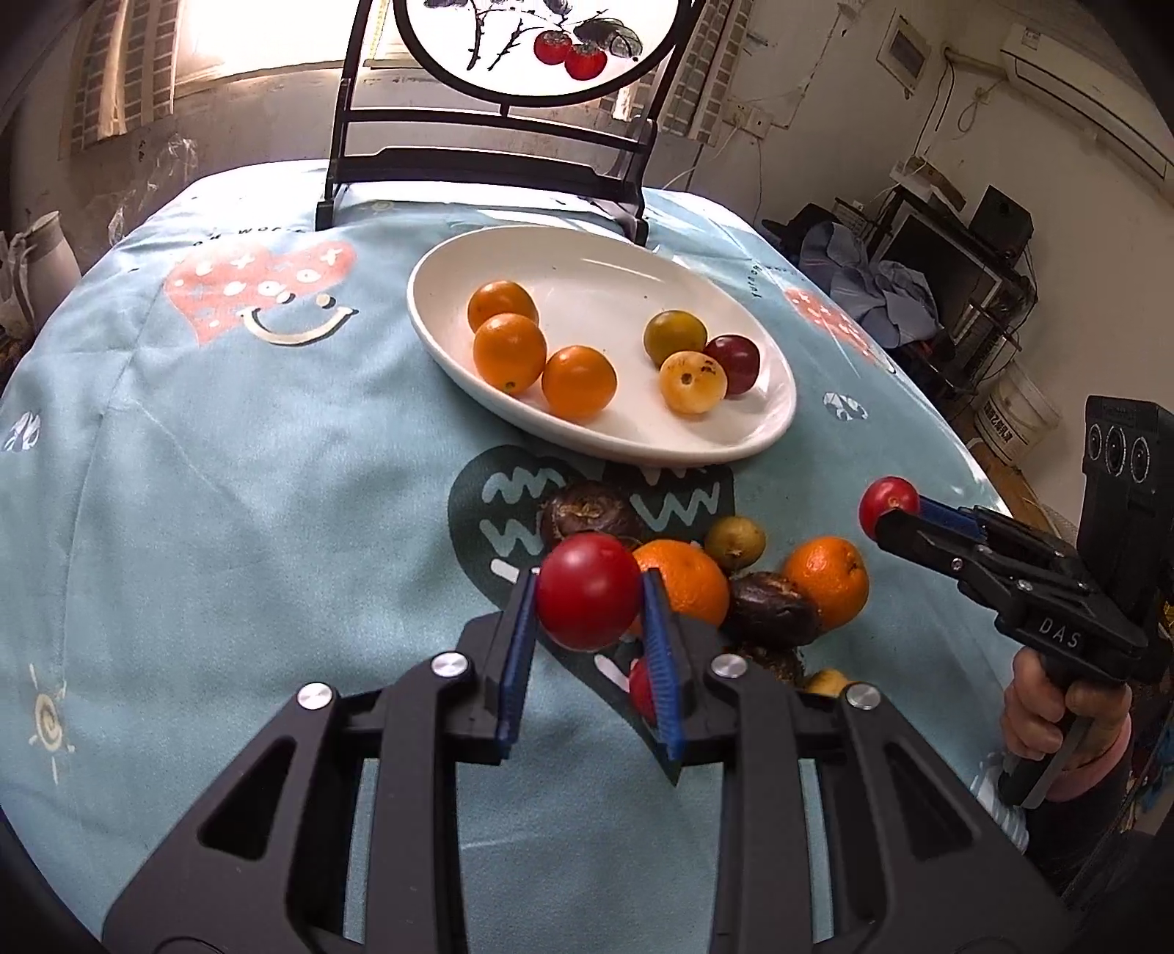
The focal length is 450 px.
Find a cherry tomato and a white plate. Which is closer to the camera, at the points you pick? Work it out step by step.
Cherry tomato: pixel (588, 591), depth ≈ 10.8 cm
White plate: pixel (764, 434), depth ≈ 23.2 cm
Depths: 10.8 < 23.2
Answer: cherry tomato
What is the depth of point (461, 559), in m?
0.171
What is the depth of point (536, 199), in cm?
48.8
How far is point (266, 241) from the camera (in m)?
0.275
